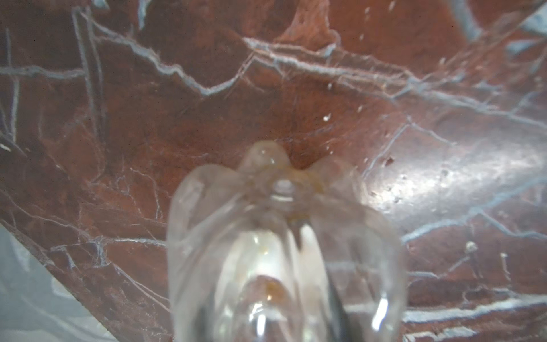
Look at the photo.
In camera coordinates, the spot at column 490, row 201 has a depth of 7.8 centimeters.
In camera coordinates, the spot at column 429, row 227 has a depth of 8.8 centimeters.
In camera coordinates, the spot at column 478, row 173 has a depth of 7.5 centimeters.
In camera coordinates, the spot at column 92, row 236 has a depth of 15.4 centimeters.
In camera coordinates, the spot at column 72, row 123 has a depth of 11.2 centimeters.
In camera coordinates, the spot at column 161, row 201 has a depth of 12.1 centimeters.
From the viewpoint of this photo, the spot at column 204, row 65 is 8.2 centimeters away.
